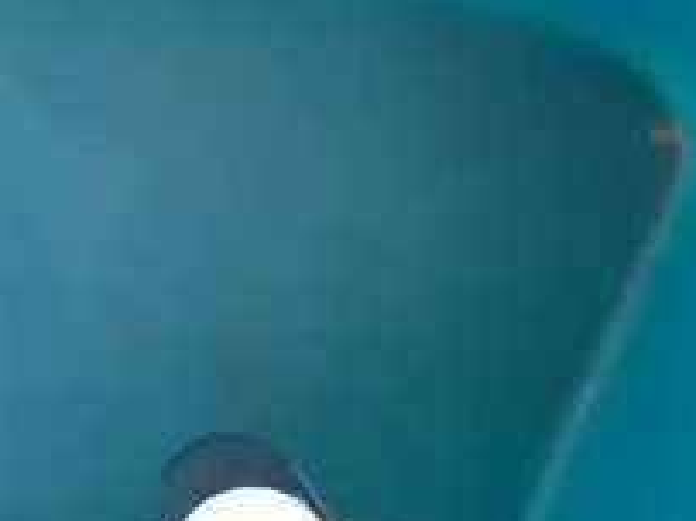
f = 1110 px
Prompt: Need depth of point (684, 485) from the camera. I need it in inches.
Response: Estimated at 5.0 inches.

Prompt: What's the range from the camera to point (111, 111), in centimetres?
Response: It's roughly 17.0 centimetres from the lens.

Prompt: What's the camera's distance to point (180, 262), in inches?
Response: 6.6 inches.

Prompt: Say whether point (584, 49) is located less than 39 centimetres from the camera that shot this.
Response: Yep

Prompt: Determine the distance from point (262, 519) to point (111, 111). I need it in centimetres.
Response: I'd say 9.0 centimetres.

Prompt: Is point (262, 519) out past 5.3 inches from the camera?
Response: Nope

